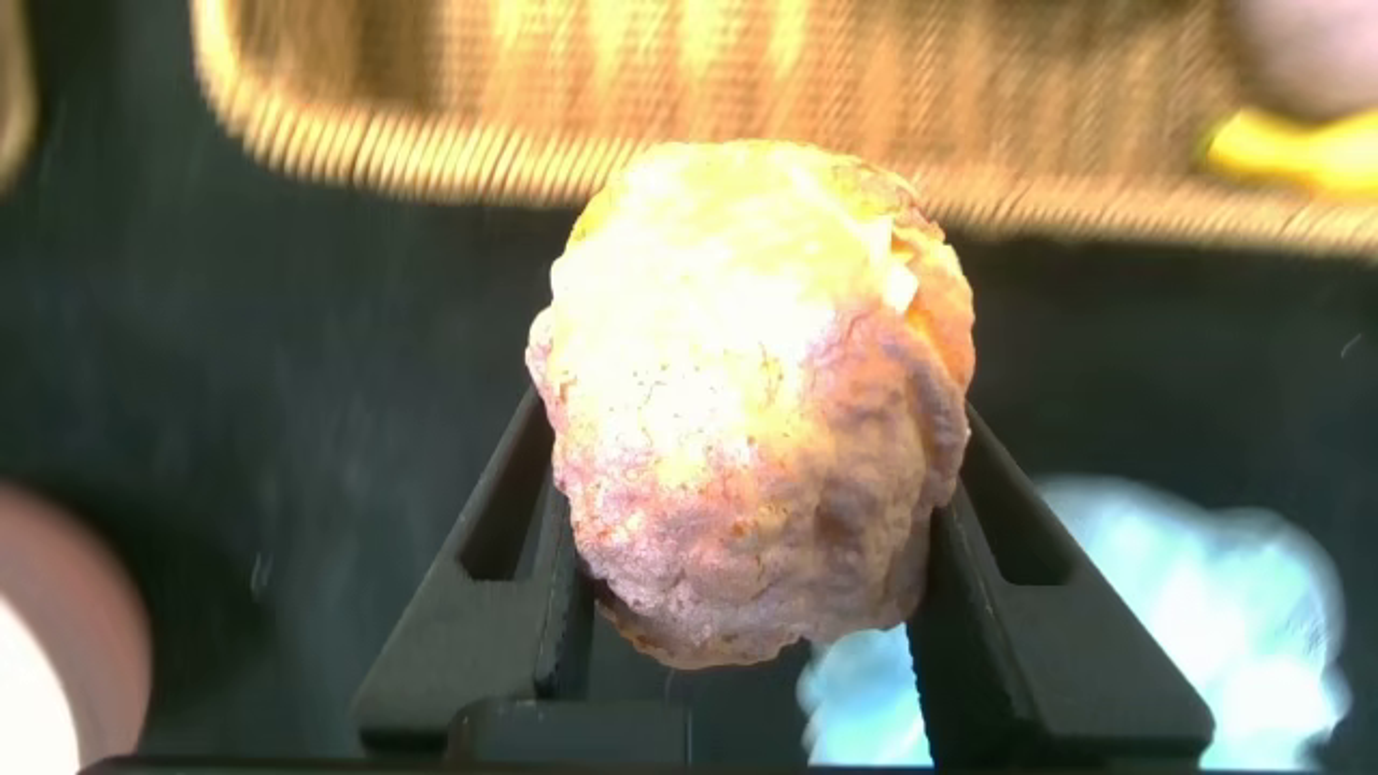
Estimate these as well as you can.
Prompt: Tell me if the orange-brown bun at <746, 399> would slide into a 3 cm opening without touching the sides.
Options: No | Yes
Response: No

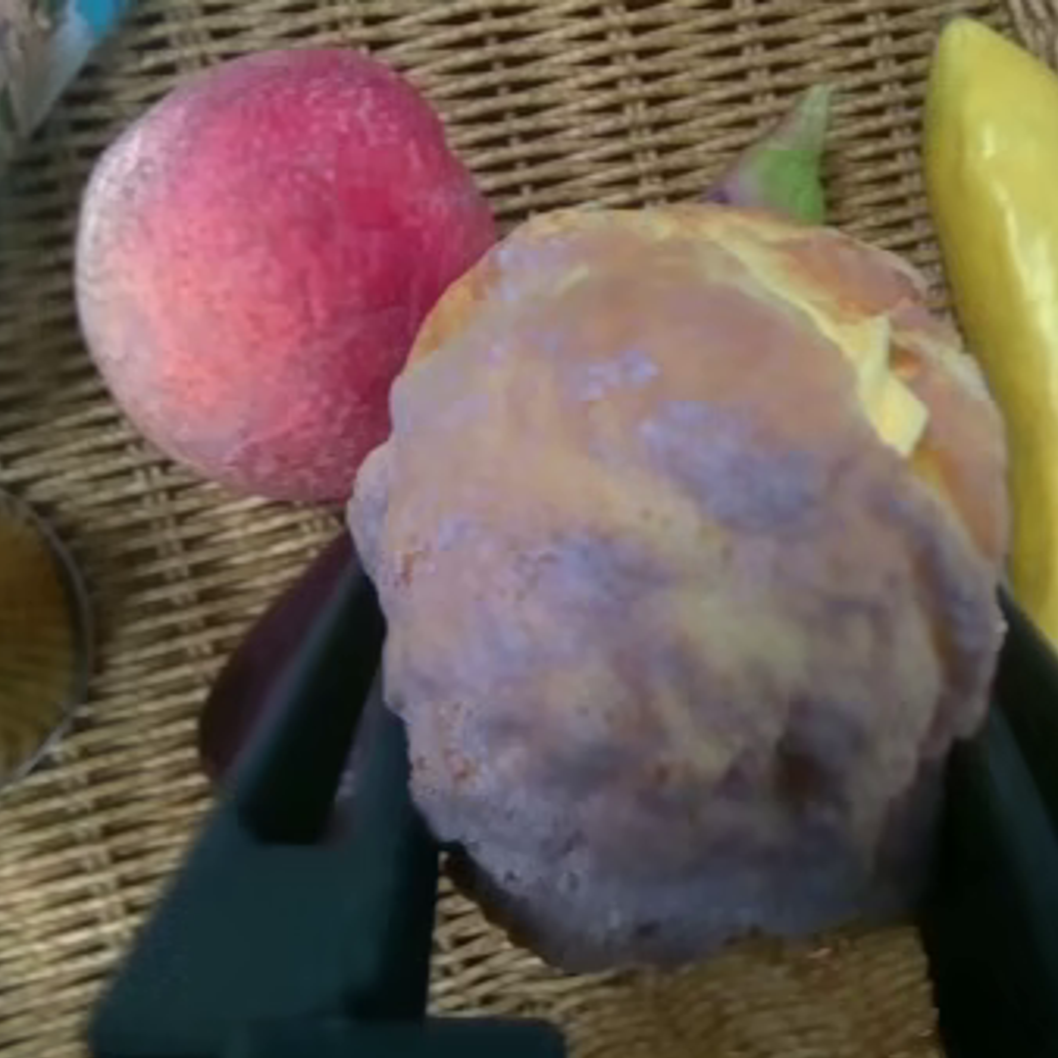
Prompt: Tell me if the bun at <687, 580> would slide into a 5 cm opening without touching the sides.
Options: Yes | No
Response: No

